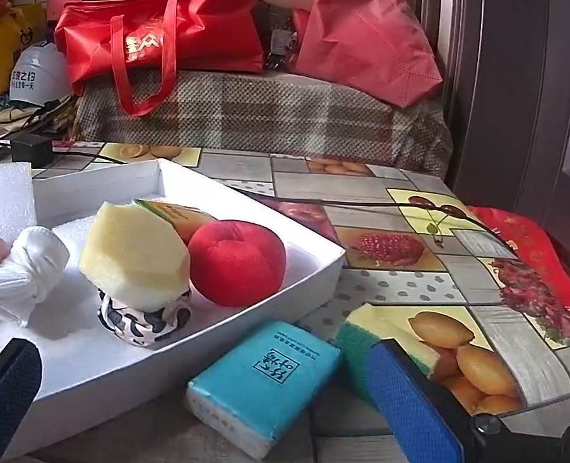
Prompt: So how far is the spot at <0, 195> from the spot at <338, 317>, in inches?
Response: 11.7

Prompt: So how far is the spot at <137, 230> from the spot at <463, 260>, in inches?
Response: 12.8

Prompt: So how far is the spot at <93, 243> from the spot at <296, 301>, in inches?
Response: 5.1

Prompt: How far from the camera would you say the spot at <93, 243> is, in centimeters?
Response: 18.0

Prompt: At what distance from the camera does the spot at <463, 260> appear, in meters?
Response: 0.382

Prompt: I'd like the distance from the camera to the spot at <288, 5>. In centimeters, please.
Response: 74.6

